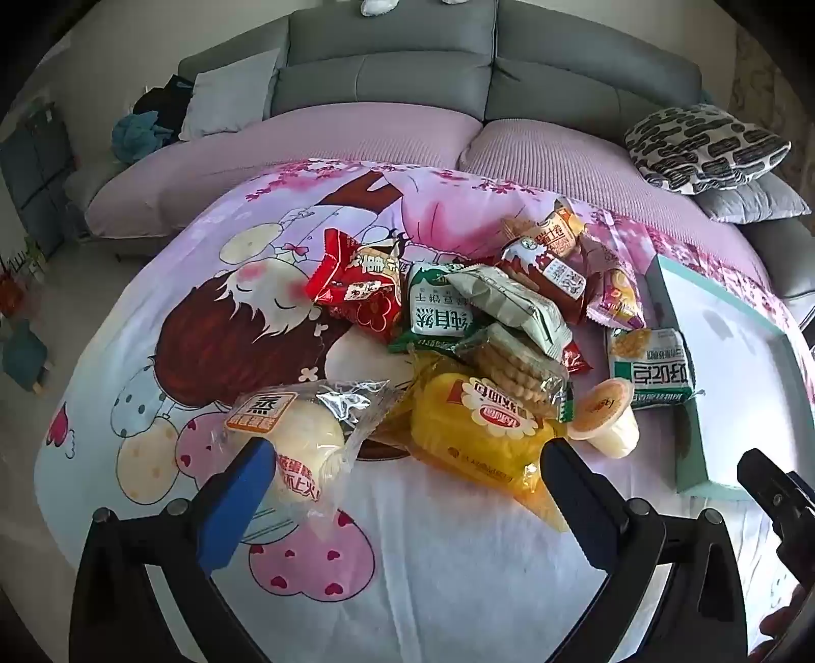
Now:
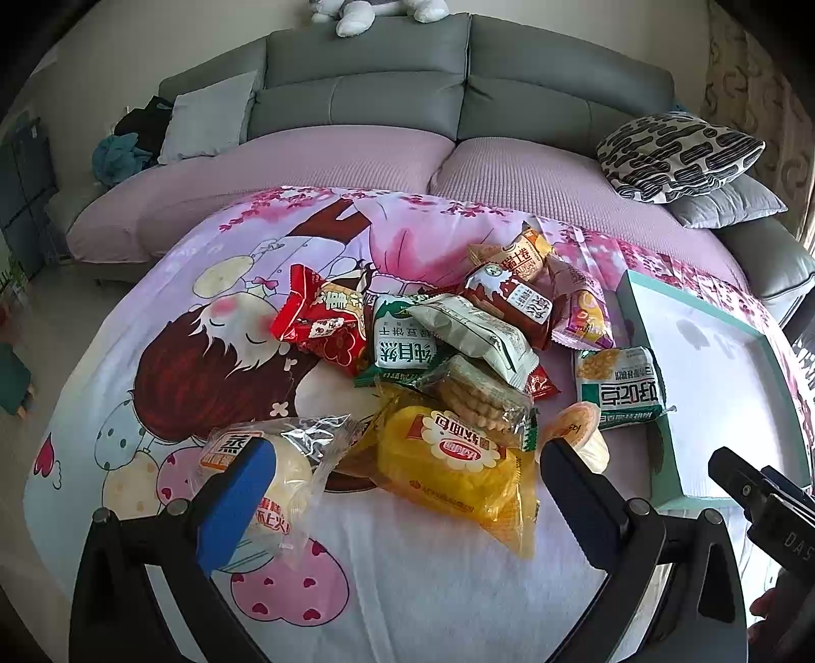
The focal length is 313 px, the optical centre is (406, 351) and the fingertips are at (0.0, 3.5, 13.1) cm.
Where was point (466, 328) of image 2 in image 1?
[504, 296]
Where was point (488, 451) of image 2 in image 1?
[526, 419]
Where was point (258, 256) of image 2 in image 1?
[287, 224]
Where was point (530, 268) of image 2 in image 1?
[564, 244]
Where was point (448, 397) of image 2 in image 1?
[486, 364]
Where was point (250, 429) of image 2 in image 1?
[281, 391]
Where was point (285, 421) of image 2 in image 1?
[319, 383]
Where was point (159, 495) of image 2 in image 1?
[178, 463]
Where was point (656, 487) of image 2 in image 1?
[681, 472]
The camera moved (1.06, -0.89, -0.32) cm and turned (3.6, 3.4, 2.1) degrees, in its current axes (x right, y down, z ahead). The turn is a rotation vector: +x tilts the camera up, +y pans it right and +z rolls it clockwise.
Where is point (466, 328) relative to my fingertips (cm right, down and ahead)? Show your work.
In image 1: (504, 296)
Lens distortion: too large to triangulate
Estimated depth: about 17.6 cm
Right of the camera = (x - centre x) * depth / focal length = (466 - 406) * 17.6 / 313 = 3.4 cm
Down from the camera = (y - centre y) * depth / focal length = (328 - 351) * 17.6 / 313 = -1.3 cm
From the fingertips = (right, down, depth) - fingertips = (3.4, -1.3, 17.6) - (0.0, 3.5, 13.1) = (3.4, -4.8, 4.5) cm
Between the fingers? no
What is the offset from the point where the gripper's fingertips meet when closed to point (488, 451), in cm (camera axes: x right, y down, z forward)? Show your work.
In image 1: (526, 419)
Lens distortion: too large to triangulate
Estimated depth: about 14.1 cm
Right of the camera: about 3.9 cm
Down from the camera: about 4.8 cm
From the fingertips = (right, down, depth) - fingertips = (3.9, 4.8, 14.1) - (0.0, 3.5, 13.1) = (3.9, 1.3, 1.0) cm
Between the fingers? maybe
